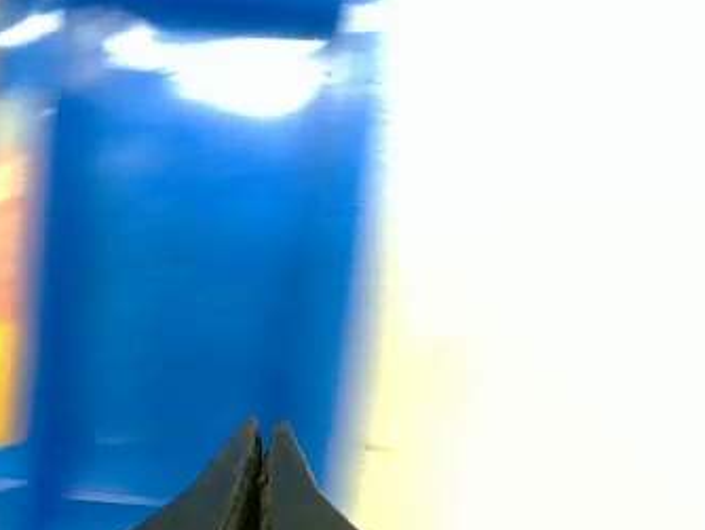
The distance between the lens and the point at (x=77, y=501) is 29 cm.
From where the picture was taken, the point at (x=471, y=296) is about 31 cm away.
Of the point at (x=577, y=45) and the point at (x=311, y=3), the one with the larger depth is the point at (x=577, y=45).
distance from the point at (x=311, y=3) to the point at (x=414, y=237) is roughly 9 cm
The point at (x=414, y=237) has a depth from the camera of 30 cm.
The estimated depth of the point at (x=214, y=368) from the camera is 29 cm.
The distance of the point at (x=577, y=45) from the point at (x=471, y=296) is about 9 cm.
